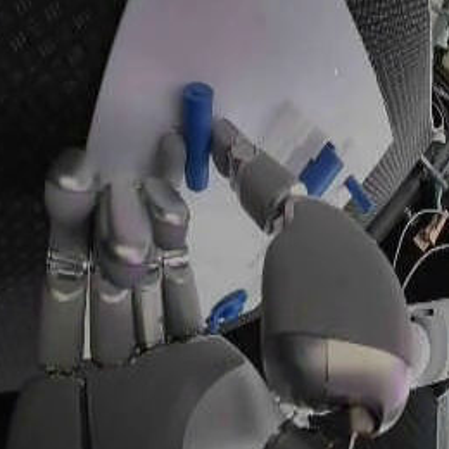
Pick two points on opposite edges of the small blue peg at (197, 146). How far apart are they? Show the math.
True span ≈ 5.5 cm
Endpoints: (197, 82), (197, 192)
Apparent span = 192 - 82 = 110 px
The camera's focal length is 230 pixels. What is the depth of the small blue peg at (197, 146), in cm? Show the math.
Depth = focal length · true span / apparent span = 230 · 5.5 / 110 = 11.5 cm
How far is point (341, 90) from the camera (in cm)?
15.9
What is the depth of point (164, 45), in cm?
8.9
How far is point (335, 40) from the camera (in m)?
0.126
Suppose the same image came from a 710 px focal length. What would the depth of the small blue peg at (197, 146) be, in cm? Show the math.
Depth = focal length · true span / apparent span = 710 · 5.5 / 110 = 35.5 cm
